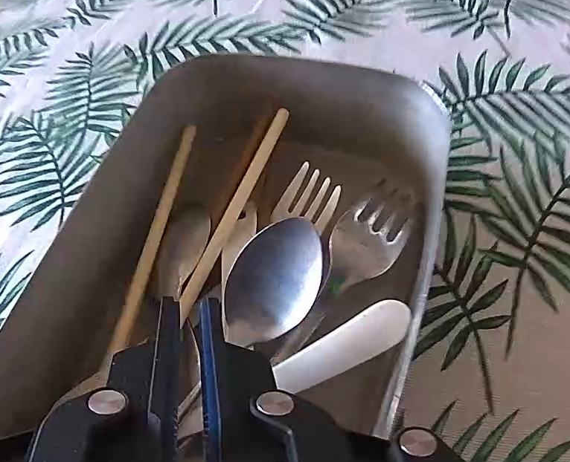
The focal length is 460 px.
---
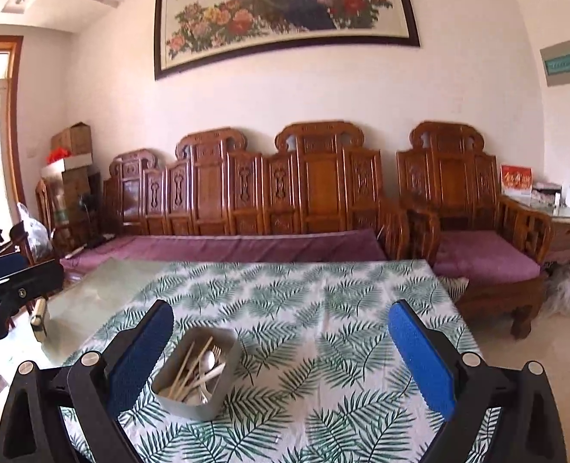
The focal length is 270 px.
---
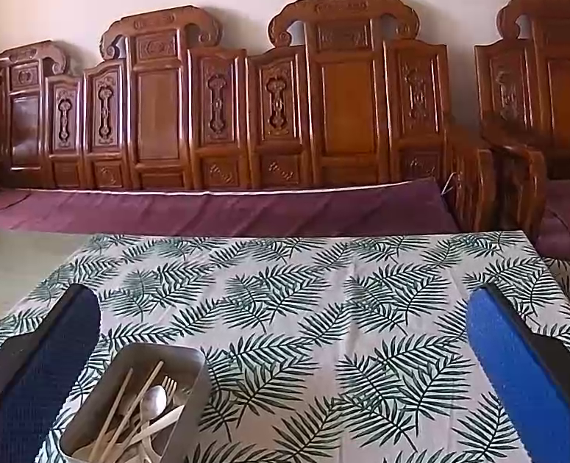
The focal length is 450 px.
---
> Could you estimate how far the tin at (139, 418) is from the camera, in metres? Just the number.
0.499
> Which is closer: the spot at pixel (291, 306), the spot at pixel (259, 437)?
spot at pixel (259, 437)
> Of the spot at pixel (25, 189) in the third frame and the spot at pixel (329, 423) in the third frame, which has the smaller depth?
spot at pixel (329, 423) in the third frame
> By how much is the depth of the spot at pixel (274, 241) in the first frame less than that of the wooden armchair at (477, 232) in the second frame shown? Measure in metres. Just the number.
1.113
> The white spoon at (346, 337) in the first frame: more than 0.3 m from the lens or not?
no
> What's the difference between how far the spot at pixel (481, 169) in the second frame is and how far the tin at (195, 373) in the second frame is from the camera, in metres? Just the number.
0.826
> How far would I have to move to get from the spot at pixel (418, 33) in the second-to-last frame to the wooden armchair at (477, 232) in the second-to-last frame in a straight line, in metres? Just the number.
1.283
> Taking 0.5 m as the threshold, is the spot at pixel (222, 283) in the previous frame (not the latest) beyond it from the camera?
yes
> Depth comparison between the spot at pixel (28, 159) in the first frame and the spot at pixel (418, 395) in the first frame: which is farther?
spot at pixel (28, 159) in the first frame
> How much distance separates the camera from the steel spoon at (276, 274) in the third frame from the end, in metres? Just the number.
0.147
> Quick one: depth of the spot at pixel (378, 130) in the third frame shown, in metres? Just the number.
1.479
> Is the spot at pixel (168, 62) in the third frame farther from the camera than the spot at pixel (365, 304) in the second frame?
yes
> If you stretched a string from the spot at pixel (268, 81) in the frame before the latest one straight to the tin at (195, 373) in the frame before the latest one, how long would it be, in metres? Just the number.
1.582
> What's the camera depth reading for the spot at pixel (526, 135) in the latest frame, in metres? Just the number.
1.351
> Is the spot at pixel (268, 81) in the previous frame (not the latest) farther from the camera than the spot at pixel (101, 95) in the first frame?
yes
